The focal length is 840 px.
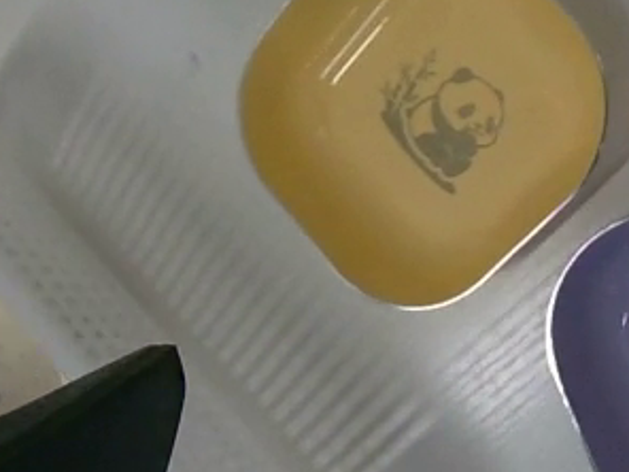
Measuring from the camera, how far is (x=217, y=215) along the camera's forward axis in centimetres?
43.2

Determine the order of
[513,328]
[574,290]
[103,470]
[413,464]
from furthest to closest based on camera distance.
[413,464]
[513,328]
[574,290]
[103,470]

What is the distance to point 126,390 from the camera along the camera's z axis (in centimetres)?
13.0

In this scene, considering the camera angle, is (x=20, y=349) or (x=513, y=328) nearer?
(x=513, y=328)

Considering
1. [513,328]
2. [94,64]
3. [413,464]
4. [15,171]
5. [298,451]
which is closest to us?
[513,328]

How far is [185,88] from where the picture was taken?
0.434m

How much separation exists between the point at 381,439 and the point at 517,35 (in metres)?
0.196

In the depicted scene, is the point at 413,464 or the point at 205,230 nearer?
the point at 413,464

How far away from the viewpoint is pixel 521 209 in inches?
13.65

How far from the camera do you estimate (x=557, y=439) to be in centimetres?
35.1

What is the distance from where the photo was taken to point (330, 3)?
0.366 meters

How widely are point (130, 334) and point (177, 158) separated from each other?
92 millimetres

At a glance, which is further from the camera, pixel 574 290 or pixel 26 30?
pixel 26 30

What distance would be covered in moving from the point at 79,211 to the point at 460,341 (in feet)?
0.749

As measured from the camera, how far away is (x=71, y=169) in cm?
48.0

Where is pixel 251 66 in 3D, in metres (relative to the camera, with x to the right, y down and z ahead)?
(-0.026, -0.073, 0.374)

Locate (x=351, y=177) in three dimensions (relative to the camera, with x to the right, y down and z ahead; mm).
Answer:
(18, -27, 385)

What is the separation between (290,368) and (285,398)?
1.6 centimetres

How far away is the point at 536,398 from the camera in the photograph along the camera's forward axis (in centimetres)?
35.5

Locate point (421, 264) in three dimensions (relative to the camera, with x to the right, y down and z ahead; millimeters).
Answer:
(48, 13, 367)

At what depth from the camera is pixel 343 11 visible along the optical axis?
0.368 meters

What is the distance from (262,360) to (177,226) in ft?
0.271

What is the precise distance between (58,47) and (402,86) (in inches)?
8.13
